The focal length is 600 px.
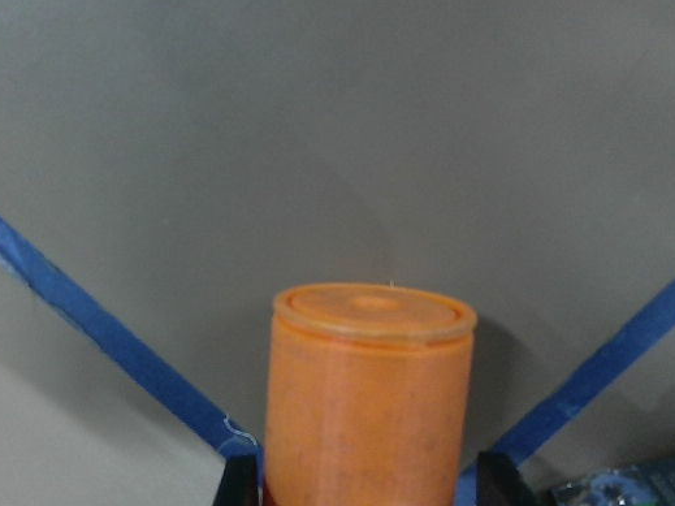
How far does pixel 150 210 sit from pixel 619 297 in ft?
0.413

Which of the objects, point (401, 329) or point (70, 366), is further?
point (70, 366)

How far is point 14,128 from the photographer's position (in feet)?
0.502

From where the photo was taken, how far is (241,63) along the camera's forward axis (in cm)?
15.1

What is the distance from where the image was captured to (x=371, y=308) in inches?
5.55

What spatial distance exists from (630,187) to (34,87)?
154 mm

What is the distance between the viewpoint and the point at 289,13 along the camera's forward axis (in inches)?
5.90

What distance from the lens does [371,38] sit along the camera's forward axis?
0.496ft

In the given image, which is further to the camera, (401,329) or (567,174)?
(567,174)

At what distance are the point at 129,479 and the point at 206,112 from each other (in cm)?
10.5

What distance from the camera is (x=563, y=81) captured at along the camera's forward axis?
15.4 cm

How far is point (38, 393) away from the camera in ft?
0.540

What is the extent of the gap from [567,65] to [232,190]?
0.295 feet

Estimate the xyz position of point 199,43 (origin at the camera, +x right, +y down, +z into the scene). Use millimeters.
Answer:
(-34, -52, 150)

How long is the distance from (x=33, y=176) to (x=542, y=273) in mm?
136

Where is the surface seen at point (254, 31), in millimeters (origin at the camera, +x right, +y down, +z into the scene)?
(-21, -55, 150)

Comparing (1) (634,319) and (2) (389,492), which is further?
(1) (634,319)

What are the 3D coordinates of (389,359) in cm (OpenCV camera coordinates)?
(1.1, 2.2, 12.6)

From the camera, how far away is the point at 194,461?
0.553 ft

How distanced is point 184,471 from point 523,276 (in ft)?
0.357

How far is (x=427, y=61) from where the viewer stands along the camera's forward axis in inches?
6.00
